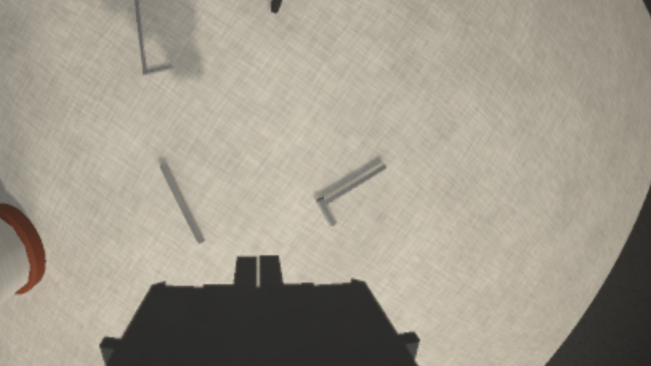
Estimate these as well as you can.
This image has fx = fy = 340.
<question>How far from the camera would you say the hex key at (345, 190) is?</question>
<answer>258 mm</answer>
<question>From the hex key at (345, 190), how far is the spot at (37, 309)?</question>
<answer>328 mm</answer>
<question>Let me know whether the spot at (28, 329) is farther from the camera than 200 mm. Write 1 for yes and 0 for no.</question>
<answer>1</answer>
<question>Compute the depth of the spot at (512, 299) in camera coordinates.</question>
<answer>331 mm</answer>
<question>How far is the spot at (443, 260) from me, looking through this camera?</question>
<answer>298 mm</answer>
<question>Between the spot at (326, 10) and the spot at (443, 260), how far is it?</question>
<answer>238 mm</answer>
